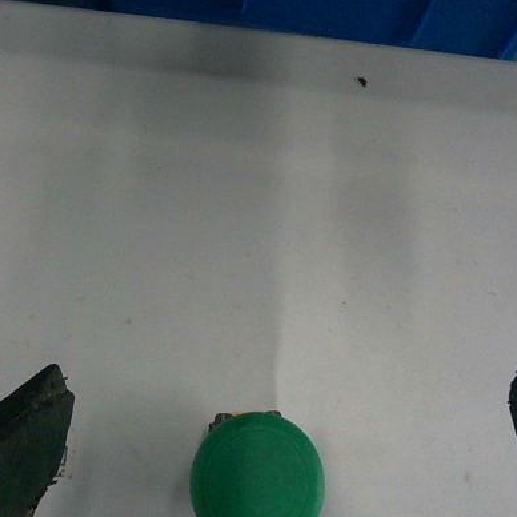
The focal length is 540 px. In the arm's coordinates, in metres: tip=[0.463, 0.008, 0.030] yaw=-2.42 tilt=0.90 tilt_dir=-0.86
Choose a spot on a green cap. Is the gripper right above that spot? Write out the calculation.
Green cap: at (257, 484)
Where the gripper would land: (271, 409)
Offset right in the image ≈ -0.004 m
Offset up in the image ≈ -0.020 m
Image right, in the arm's axes = (cos(yaw), sin(yaw)) = (cos(-2.42), sin(-2.42)) = (-0.751, -0.661)
Image up, in the arm's axes = (-sin(yaw), cos(yaw)) = (0.661, -0.751)
Move = offset right × image right + offset up × image up = -0.004 × (-0.751, -0.661) + (-0.020) × (0.661, -0.751) = (-0.010, 0.018) m
Goal = tip + move = (0.463, 0.008) + (-0.010, 0.018) = (0.453, 0.026) m
Length of the move = √((-0.010)² + 0.018²) = 0.021 m
Lined up (within 0.02 m)? 0.021 ≥ 0.02, so no
